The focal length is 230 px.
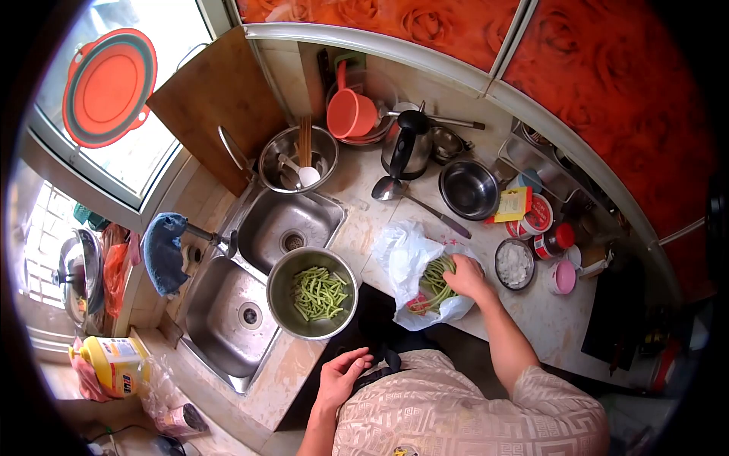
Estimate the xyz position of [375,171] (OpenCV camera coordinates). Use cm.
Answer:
(1.9, -17.8, 72.4)

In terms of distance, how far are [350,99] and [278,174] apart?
0.34 meters

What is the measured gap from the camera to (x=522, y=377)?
0.864 ft

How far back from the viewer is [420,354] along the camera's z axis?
0.50 meters

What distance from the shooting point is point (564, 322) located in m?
0.51

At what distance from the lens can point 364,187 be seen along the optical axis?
706 mm

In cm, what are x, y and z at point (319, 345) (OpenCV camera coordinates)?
(-13.8, 32.4, 57.4)

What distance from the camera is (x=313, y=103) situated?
0.64 meters

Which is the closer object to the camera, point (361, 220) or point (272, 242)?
point (361, 220)

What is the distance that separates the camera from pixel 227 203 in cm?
71.3

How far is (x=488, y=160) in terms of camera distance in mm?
701

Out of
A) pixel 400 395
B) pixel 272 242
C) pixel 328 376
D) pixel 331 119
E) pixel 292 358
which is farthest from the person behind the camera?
pixel 272 242

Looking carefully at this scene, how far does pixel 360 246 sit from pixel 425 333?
505mm

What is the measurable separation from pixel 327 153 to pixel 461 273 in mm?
506

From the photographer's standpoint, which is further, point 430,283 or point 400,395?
point 430,283

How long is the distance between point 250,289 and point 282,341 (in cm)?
33.6

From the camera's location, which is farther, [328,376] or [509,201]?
[509,201]

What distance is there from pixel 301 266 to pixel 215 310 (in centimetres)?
52.3

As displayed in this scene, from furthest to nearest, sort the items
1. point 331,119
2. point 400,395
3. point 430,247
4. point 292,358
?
point 331,119 > point 292,358 > point 430,247 > point 400,395

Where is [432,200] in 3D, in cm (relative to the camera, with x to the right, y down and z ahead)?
(19.3, -8.4, 68.9)

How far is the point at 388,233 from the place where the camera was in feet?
1.88

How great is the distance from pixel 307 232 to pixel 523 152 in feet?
2.45

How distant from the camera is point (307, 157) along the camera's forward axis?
2.249 feet
